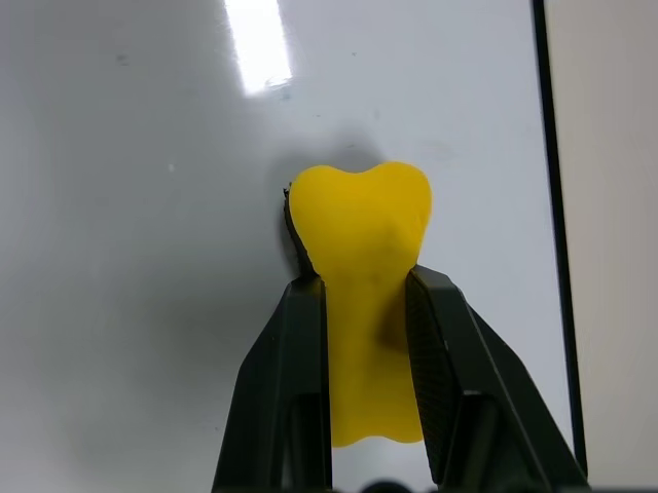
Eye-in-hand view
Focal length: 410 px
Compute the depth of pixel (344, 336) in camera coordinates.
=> Measured from the camera, pixel (344, 336) is 9.3 cm away.
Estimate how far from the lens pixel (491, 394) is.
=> Pixel (491, 394) appears at a camera distance of 6.1 cm.
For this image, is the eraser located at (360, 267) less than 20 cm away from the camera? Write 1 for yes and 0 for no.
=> 1
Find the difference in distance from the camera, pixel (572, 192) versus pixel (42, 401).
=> Relative to pixel (42, 401), pixel (572, 192) is further back by 3.1 cm.
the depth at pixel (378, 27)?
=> The image puts pixel (378, 27) at a depth of 10.5 cm.
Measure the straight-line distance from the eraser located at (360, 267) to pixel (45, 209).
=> The distance separating the eraser located at (360, 267) and pixel (45, 209) is roughly 7.3 cm.
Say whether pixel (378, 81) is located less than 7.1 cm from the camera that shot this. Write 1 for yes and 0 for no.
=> 0
